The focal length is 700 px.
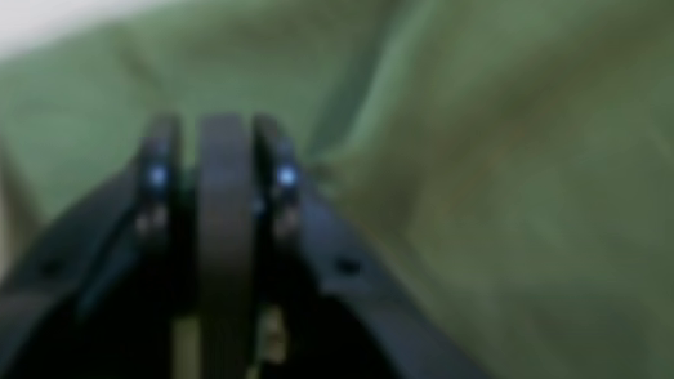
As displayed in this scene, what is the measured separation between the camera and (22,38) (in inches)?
7.07

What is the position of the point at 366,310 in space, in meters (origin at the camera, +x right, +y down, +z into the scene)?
(0.003, 0.013, 0.078)

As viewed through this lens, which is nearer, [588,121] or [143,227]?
[143,227]

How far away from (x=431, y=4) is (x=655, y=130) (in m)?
0.065

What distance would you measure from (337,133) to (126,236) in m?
0.103

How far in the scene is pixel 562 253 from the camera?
193 millimetres

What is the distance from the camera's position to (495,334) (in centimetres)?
19.0

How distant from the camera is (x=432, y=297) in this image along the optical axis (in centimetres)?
18.9

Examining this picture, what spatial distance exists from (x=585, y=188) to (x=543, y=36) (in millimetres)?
41

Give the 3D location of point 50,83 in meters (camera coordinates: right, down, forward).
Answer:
(-0.077, -0.029, 0.180)

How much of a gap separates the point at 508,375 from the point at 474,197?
0.046 metres

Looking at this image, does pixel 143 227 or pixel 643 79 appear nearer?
pixel 143 227

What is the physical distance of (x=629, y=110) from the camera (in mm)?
195

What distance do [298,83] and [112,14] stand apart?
2.10 inches

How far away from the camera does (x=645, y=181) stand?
0.196m

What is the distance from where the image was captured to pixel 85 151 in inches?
7.08

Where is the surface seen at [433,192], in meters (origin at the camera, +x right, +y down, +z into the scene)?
(0.024, 0.001, 0.189)

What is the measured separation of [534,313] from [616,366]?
24mm

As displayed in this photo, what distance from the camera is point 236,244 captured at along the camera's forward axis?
0.314 ft

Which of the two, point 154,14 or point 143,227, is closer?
point 143,227

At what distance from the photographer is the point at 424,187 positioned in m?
0.189
